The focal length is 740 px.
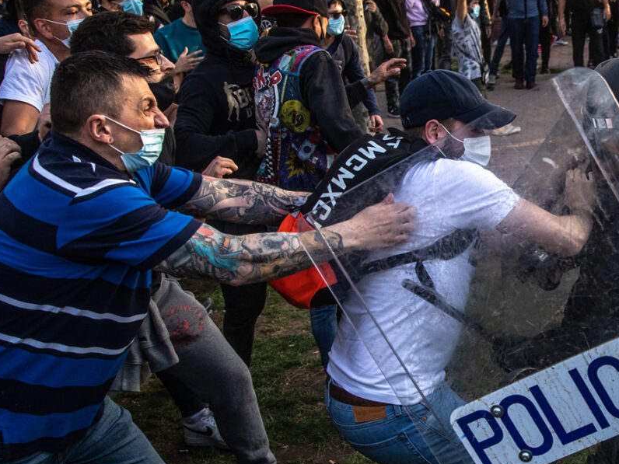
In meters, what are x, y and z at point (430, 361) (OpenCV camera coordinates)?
(0.29, 0.31, 1.76)

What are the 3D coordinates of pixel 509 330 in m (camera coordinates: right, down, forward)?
(0.46, 0.23, 1.69)

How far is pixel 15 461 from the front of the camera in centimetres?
211

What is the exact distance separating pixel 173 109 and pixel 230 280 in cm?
219

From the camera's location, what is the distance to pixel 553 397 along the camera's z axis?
1.59 m

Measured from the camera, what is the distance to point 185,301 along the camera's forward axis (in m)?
2.99

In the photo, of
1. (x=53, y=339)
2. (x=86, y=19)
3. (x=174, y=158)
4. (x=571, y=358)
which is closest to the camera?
(x=571, y=358)

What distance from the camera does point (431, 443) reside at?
1.77m

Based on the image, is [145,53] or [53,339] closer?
[53,339]

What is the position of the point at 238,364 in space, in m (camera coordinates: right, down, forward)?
(-0.29, 0.54, 3.01)

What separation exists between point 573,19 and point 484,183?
10990 mm

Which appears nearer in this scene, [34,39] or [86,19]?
[86,19]

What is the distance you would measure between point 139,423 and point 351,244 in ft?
9.10

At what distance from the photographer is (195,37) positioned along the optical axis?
18.3 feet

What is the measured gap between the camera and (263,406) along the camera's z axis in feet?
13.7

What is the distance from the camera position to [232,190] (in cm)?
273

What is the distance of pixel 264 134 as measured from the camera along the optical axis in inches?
154

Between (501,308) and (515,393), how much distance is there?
0.20 metres

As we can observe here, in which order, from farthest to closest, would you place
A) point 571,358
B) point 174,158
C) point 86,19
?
point 174,158 > point 86,19 > point 571,358

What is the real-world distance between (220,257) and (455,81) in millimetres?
848

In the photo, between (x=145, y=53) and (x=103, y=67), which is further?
(x=145, y=53)

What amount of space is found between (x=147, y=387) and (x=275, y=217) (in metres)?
2.27

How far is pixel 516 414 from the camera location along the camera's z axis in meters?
1.61
